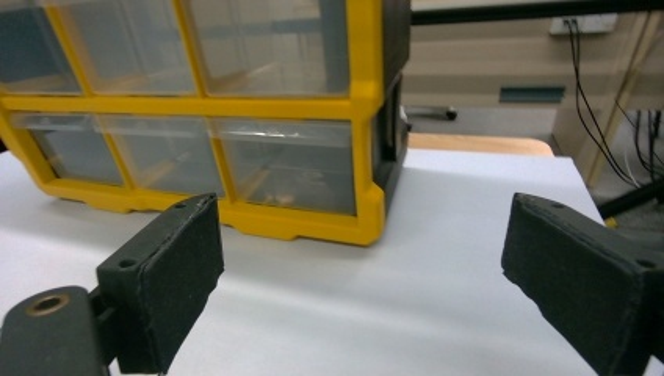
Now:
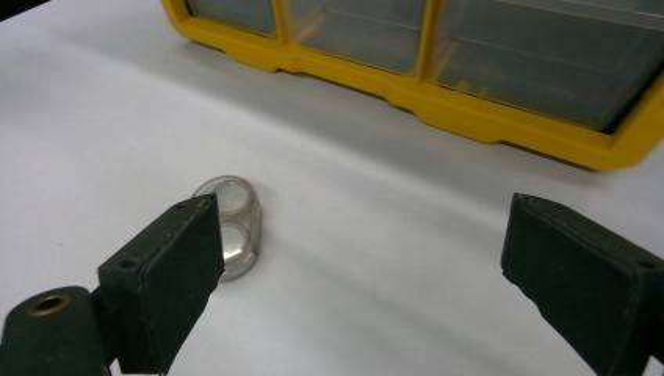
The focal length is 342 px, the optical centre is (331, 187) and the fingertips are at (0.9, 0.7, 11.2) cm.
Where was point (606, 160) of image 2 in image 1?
[361, 235]
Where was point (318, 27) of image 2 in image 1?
[166, 173]
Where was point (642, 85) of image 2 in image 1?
[352, 178]
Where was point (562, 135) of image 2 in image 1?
[329, 223]
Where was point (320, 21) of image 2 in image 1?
[168, 168]
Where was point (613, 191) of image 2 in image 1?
[375, 259]
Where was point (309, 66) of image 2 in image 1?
[152, 203]
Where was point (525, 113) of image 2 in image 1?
[307, 212]
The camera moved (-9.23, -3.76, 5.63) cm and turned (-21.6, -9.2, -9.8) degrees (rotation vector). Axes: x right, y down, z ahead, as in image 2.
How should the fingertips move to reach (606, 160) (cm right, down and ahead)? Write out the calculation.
In image 1: (361, 235)
Lens distortion: small
With the camera's turn undone = (361, 235) rotated by (21.6, 9.2, 9.8) degrees = (421, 114)
Shift in x = 421 − 606 = -185 px
Pixels from centre = 421 − 331 = 90 px
Depth = (focal length × move right − pixels from centre × move ahead) / shift = (342 × (-9.23) − 90 × 5.63) / (-185) = (-3156.66 − 506.7) / (-185) = -3663.36 / (-185) = 19.8 cm
Right of the camera ≈ 16.2 cm
Down from the camera ≈ -1.6 cm
Offset = (right, down, depth) − fingertips = (16.2, -1.6, 19.8) − (0.9, 0.7, 11.2) = (15.3, -2.3, 8.6) cm
Between the fingers? no
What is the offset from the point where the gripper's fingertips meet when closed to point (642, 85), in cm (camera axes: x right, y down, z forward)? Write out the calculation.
In image 1: (352, 178)
Lens distortion: small
With the camera's turn undone = (352, 178) rotated by (21.6, 9.2, 9.8) degrees = (426, 49)
Shift in x = 426 − 642 = -216 px
Pixels from centre = 426 − 331 = 95 px
Depth = (focal length × move right − pixels from centre × move ahead) / shift = (342 × (-9.23) − 95 × 5.63) / (-216) = (-3156.66 − 534.85) / (-216) = -3691.51 / (-216) = 17.1 cm
Right of the camera ≈ 15.7 cm
Down from the camera ≈ -5.2 cm
Offset = (right, down, depth) − fingertips = (15.7, -5.2, 17.1) − (0.9, 0.7, 11.2) = (14.8, -5.9, 5.9) cm
Between the fingers? no
